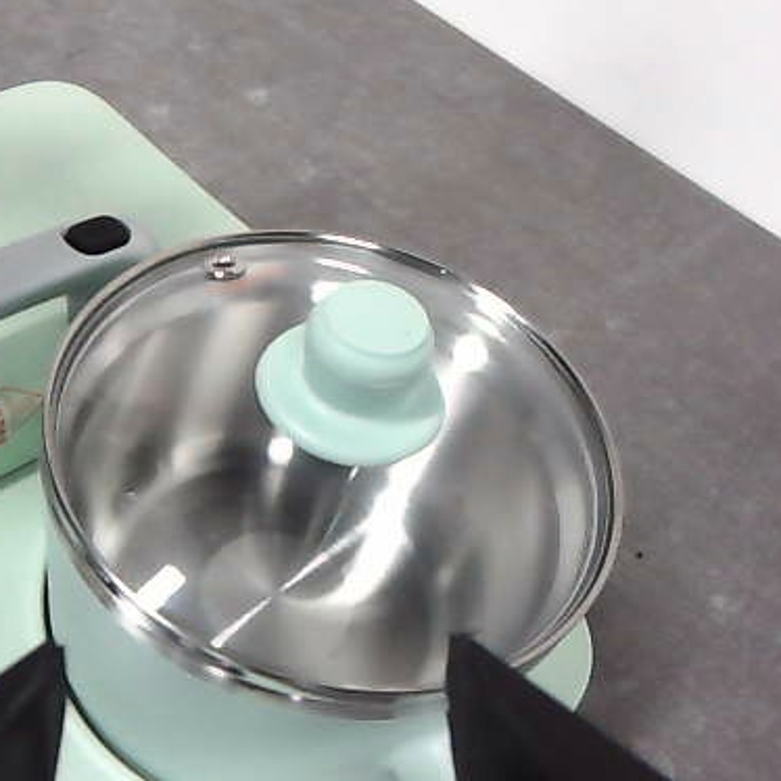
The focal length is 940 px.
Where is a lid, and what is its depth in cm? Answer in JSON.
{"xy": [370, 383], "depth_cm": 22.3}
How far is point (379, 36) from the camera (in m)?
0.71
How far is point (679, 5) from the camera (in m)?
0.60
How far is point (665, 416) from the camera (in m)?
0.50
